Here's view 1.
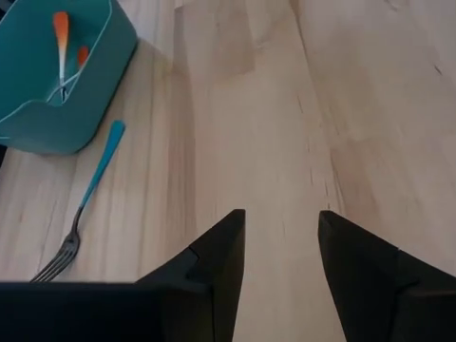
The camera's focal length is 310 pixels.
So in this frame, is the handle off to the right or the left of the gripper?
Left
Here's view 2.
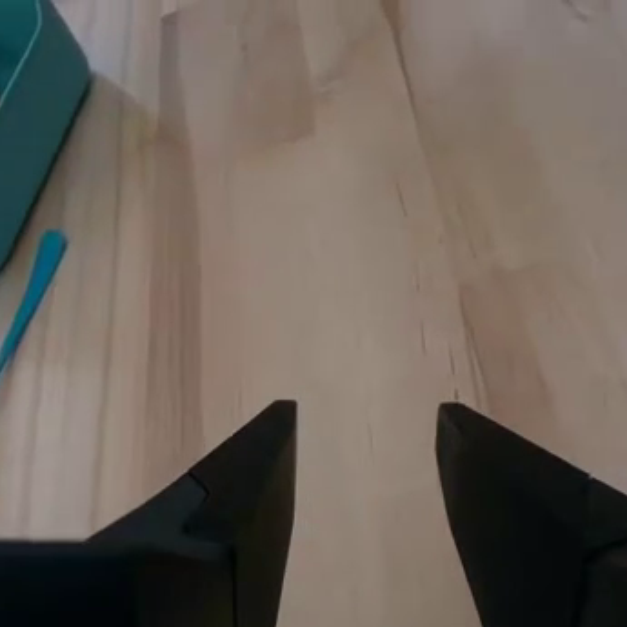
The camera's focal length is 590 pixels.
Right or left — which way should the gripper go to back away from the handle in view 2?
Right
